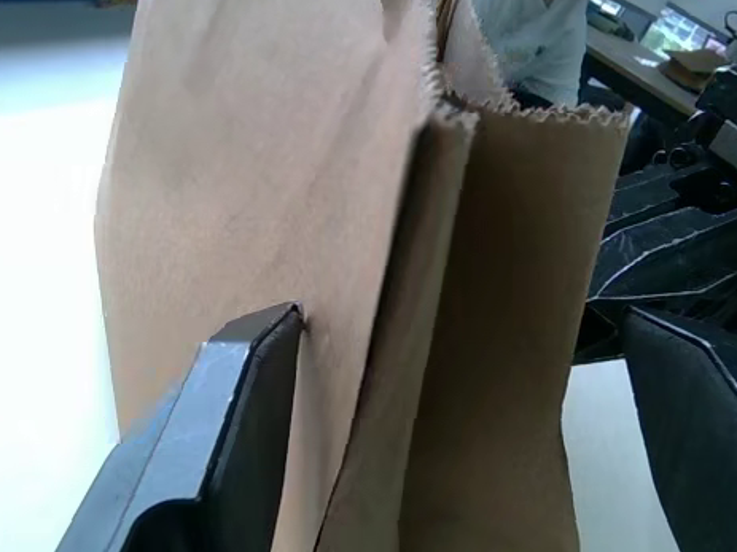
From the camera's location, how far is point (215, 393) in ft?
0.236

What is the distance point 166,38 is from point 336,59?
95 millimetres

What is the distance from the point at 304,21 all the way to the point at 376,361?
6.9 centimetres

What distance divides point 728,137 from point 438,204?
78mm

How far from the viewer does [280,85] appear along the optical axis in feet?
0.403

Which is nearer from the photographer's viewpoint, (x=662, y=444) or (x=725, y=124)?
(x=662, y=444)

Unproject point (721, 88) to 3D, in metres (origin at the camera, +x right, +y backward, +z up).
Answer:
(0.071, -0.122, 0.038)

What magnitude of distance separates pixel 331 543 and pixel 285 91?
8.0 cm

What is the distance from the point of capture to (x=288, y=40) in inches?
4.81

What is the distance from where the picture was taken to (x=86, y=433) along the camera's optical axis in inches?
7.55

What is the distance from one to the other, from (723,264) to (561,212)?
0.051 meters

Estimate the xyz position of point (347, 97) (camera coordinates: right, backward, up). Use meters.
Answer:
(-0.003, -0.102, 0.028)

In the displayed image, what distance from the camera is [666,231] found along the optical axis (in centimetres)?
10.9

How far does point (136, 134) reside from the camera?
0.642 ft

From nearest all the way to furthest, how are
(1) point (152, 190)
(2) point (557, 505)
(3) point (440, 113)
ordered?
(3) point (440, 113), (2) point (557, 505), (1) point (152, 190)

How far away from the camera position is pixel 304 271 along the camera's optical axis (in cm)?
10.5

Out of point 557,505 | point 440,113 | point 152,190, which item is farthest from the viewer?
point 152,190

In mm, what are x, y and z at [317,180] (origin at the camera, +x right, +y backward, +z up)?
(-8, -107, 16)

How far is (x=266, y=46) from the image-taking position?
13.0 centimetres

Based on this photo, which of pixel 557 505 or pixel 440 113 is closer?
pixel 440 113

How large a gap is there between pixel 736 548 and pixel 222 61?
0.135 m

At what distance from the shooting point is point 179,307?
0.149m

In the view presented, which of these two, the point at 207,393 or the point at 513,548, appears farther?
the point at 513,548
